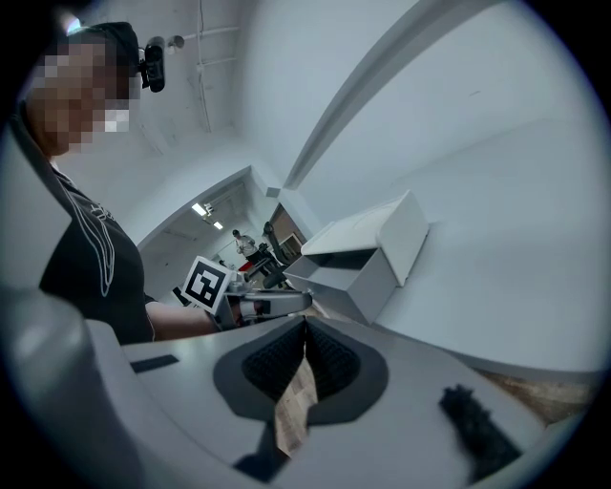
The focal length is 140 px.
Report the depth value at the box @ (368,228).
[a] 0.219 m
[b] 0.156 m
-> a
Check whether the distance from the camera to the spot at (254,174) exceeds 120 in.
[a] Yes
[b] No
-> b
